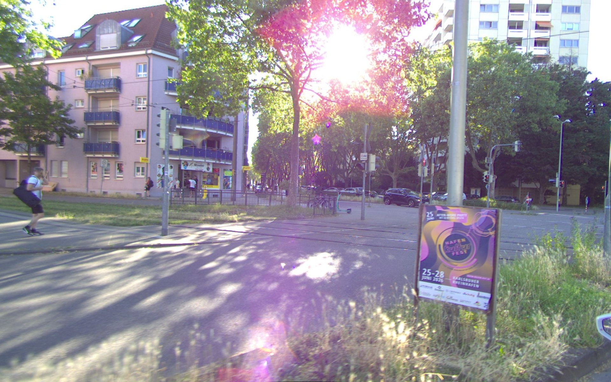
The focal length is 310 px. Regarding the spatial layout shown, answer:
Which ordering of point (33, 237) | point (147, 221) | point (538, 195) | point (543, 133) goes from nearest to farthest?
point (33, 237)
point (147, 221)
point (543, 133)
point (538, 195)

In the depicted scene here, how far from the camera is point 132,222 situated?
10.7 meters

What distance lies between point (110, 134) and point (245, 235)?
26575mm

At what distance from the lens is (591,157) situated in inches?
1572

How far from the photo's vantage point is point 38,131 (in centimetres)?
2650

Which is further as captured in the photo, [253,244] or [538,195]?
[538,195]

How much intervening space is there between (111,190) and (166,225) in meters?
18.5

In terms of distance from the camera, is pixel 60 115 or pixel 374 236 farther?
pixel 60 115

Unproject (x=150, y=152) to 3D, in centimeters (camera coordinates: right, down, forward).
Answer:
(-1360, -343, 2717)

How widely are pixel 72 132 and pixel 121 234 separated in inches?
997

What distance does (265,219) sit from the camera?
13.0 m

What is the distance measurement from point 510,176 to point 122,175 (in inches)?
2163

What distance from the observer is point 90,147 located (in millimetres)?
28063

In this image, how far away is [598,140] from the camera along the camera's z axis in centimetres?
3929

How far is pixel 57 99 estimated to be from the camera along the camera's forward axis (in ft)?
98.5

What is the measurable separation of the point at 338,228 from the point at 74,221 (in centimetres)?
896

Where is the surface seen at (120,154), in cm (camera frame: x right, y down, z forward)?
(-1667, -332, 2789)

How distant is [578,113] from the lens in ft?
142

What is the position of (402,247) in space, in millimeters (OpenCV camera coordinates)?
(2477, 1349, 8181)

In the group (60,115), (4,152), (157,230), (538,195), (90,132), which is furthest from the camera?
(538,195)

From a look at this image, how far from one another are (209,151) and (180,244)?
23.8 m

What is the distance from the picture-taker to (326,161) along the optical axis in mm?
73075

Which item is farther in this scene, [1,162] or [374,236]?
[1,162]
